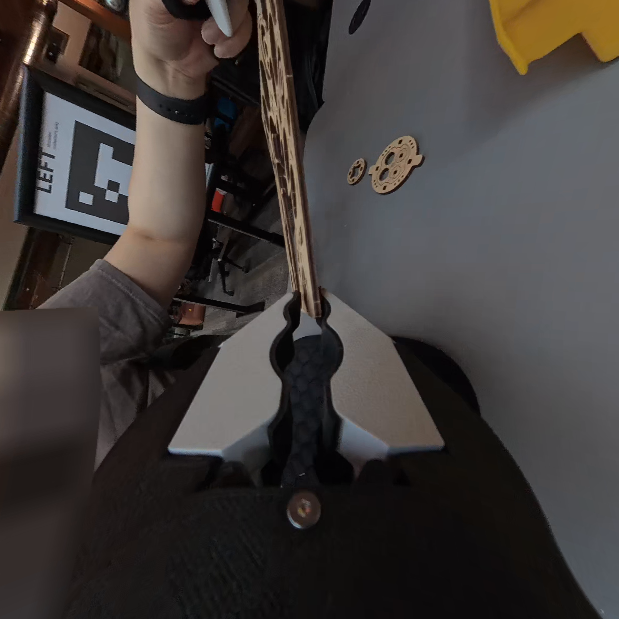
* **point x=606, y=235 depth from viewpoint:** 107 mm
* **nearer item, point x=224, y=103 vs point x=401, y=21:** Point x=401, y=21
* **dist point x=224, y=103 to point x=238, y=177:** 1476 mm
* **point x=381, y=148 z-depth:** 229 mm
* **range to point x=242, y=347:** 95 mm
